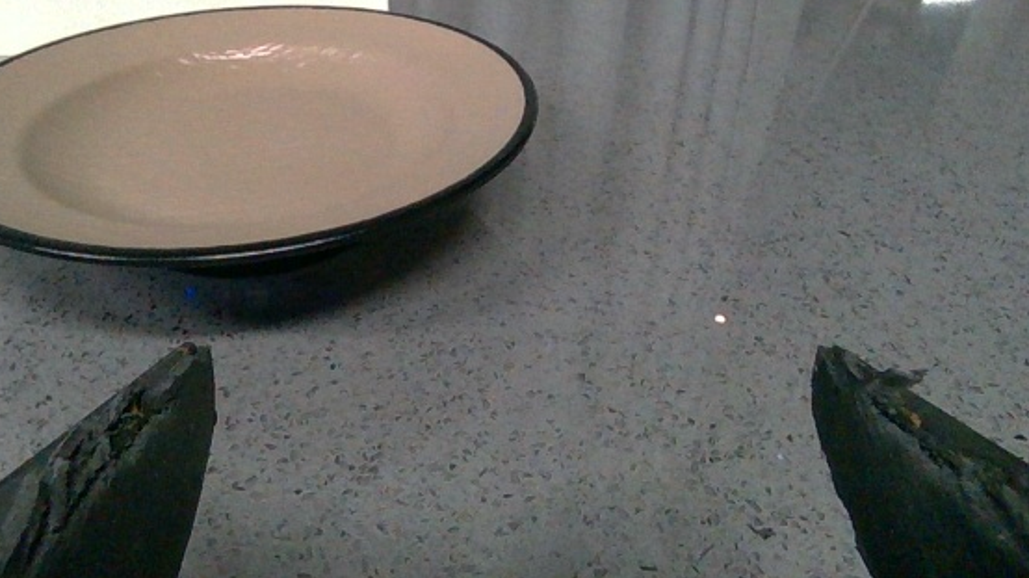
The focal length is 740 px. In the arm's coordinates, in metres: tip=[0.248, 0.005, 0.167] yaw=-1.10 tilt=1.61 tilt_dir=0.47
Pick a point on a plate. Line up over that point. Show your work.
Plate: pixel (244, 136)
Where the gripper would land: below the picture
Error right in the picture ≈ -0.095 m
Error up in the picture ≈ 0.222 m
Picture right, in the arm's axes = (cos(yaw), sin(yaw)) = (cos(-1.10), sin(-1.10)) = (0.454, -0.891)
Picture up, in the arm's axes = (-sin(yaw), cos(yaw)) = (0.891, 0.454)
Move = error right × picture right + error up × picture up = -0.095 × (0.454, -0.891) + 0.222 × (0.891, 0.454) = (0.155, 0.185) m
Target = tip + move = (0.248, 0.005) + (0.155, 0.185) = (0.403, 0.190) m
Distance to move = √(0.155² + 0.185²) = 0.241 m
Already lined up (within 0.02 m)? 0.241 ≥ 0.02, so no
